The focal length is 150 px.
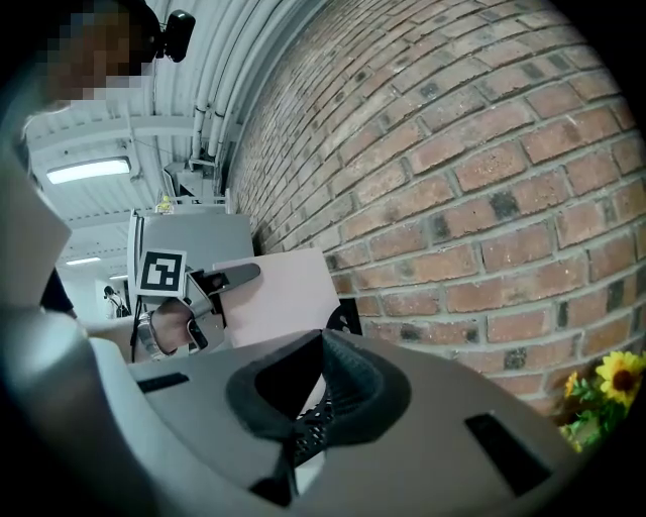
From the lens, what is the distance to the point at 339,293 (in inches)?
15.16

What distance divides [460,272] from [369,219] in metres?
0.188

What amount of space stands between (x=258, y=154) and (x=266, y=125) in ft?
0.559

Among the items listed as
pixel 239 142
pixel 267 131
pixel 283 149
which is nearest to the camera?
pixel 283 149

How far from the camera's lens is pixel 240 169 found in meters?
1.090

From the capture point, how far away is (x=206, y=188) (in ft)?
5.180

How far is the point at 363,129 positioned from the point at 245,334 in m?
0.462

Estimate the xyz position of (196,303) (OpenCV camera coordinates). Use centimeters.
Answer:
(-16.2, 6.0, 16.0)

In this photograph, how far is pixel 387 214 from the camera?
268mm

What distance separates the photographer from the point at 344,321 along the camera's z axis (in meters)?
0.311

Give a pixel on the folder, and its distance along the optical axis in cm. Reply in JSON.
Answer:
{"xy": [278, 298], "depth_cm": 26.6}

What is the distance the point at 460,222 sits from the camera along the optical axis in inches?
6.96

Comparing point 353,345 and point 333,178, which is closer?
point 353,345

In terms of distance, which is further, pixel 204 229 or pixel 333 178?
pixel 204 229

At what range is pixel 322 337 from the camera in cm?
9.9

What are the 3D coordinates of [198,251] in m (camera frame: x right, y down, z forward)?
(-0.511, -0.022, 0.530)

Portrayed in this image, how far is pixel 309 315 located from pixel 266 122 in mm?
968

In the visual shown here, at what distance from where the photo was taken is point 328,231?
393 mm
